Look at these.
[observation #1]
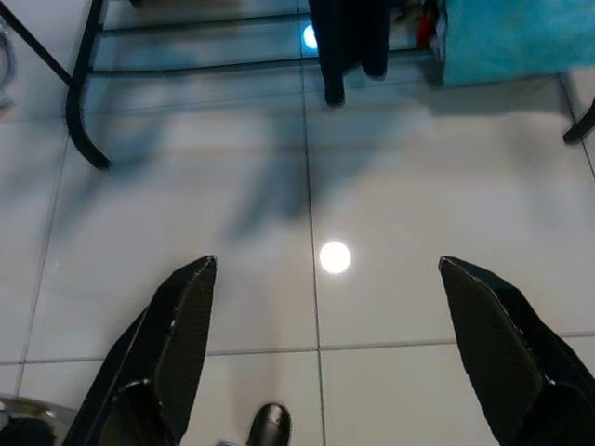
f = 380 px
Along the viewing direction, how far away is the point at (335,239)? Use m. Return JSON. {"result_m": 0.739}
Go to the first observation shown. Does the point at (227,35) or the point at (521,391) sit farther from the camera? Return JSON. {"result": "point at (227,35)"}
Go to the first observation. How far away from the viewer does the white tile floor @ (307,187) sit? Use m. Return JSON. {"result_m": 0.792}
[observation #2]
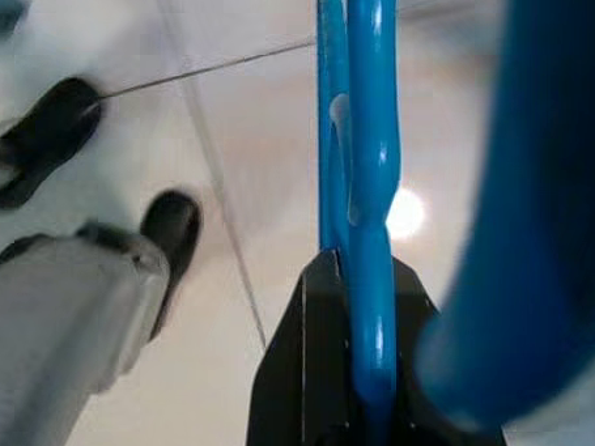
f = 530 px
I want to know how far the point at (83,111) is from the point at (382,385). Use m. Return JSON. {"result_m": 0.598}
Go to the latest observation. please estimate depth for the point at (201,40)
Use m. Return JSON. {"result_m": 0.630}
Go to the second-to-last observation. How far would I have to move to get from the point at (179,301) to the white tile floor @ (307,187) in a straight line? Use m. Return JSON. {"result_m": 0.716}
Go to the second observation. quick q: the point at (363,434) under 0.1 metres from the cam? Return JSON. {"result": true}
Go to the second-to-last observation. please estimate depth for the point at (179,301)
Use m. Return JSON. {"result_m": 0.083}
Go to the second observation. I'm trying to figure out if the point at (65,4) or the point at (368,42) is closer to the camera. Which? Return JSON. {"result": "point at (368,42)"}
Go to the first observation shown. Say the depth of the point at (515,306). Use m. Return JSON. {"result_m": 0.081}
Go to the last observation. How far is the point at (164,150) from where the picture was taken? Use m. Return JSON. {"result_m": 0.646}
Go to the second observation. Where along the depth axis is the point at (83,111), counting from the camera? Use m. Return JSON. {"result_m": 0.593}
